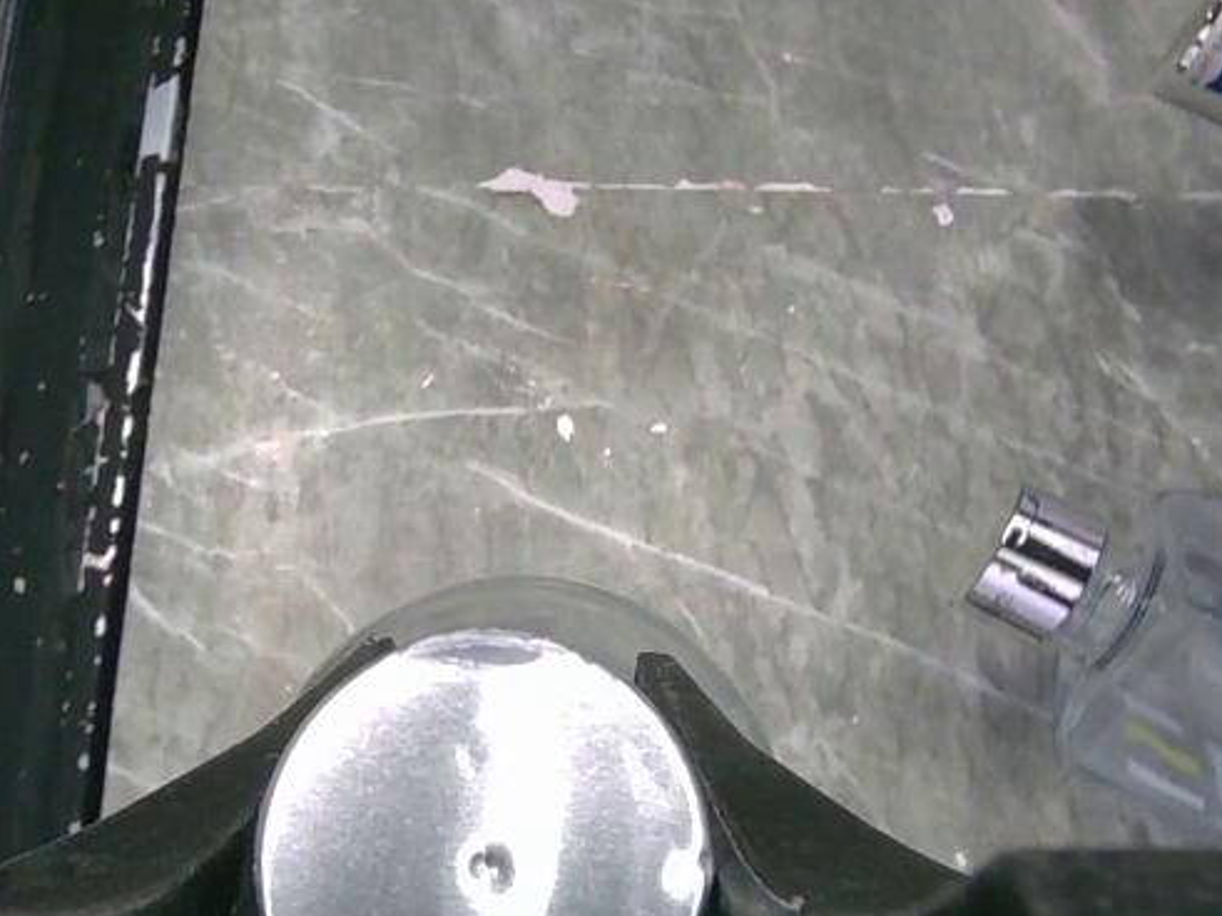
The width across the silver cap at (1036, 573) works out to 2 cm.
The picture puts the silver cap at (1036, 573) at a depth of 24 cm.
